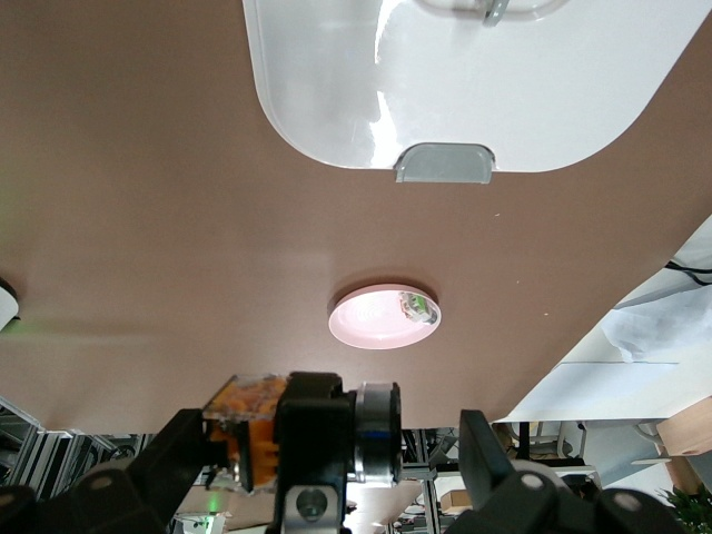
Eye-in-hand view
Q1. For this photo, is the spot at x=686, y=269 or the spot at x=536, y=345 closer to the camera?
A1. The spot at x=686, y=269.

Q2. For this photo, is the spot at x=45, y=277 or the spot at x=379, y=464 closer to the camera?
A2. The spot at x=379, y=464.

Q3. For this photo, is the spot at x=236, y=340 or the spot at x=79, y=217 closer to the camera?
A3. The spot at x=79, y=217.

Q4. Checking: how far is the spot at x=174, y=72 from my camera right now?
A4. 37.5 centimeters.

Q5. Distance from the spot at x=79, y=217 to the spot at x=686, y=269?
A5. 85.6 centimeters.

